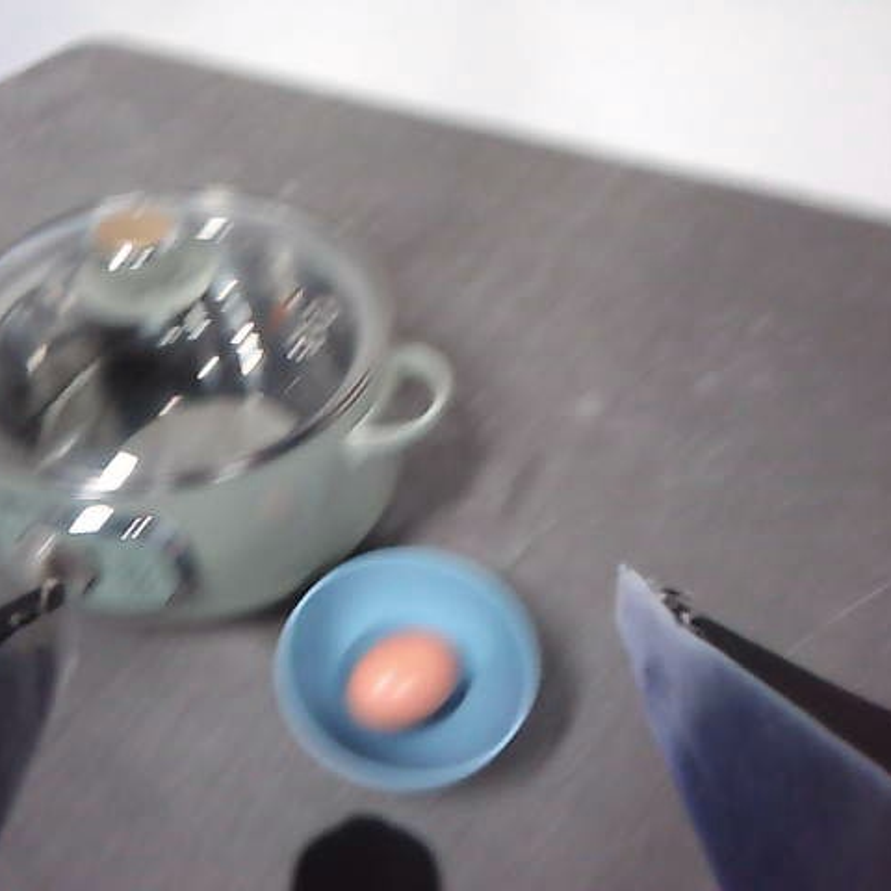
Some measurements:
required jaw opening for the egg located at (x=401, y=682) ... 2.3 inches
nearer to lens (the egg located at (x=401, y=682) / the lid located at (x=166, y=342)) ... the egg
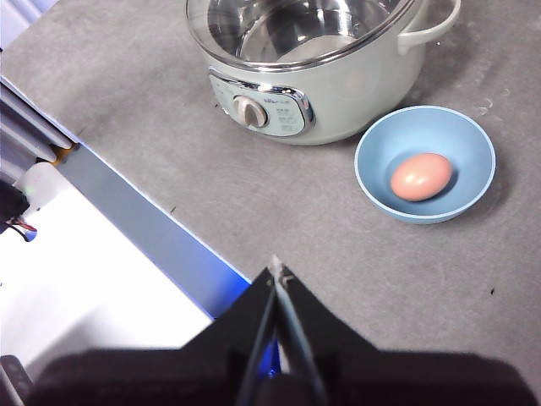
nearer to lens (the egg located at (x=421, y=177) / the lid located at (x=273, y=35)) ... the egg
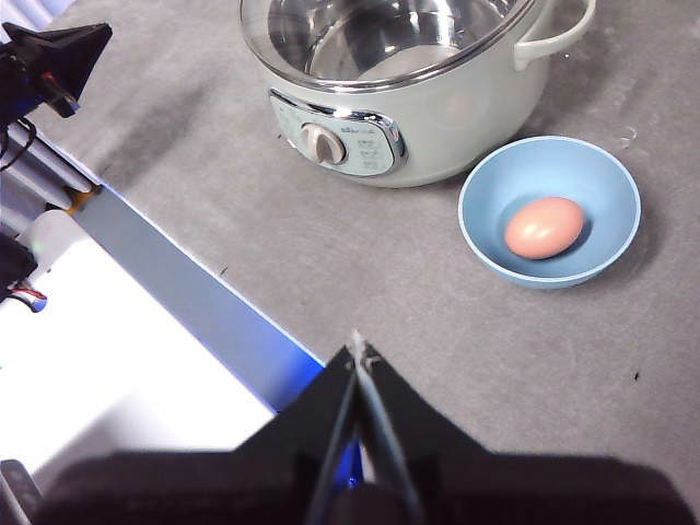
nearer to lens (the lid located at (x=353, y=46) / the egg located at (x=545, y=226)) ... the egg
